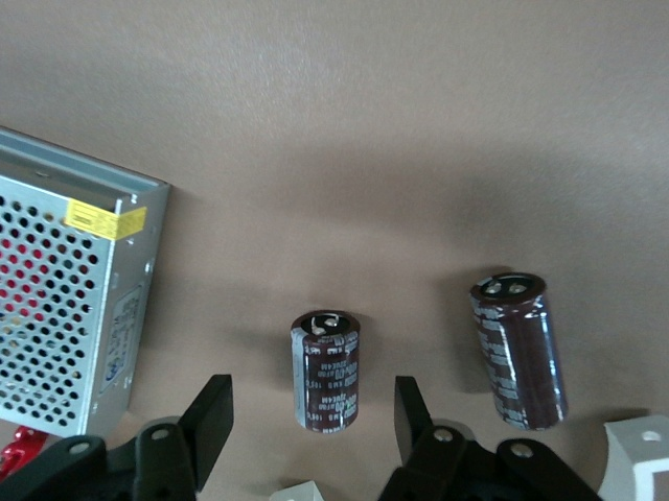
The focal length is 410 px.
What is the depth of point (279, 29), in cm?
15.5
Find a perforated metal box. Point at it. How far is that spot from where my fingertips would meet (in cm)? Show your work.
Where the fingertips would meet: at (312, 407), depth: about 16.4 cm
Perforated metal box: at (66, 314), depth: about 16.1 cm
Ahead = object depth - fingertip depth = 16.1 - 16.4 = -0.3 cm
Right of the fingertips: about -9.8 cm
Down from the fingertips: about -3.8 cm
Total distance = sqrt(ahead^2 + right^2 + down^2) = sqrt((-0.3)^2 + (-9.8)^2 + (-3.8)^2) = 10.5 cm
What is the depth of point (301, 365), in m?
0.170
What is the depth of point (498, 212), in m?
0.170
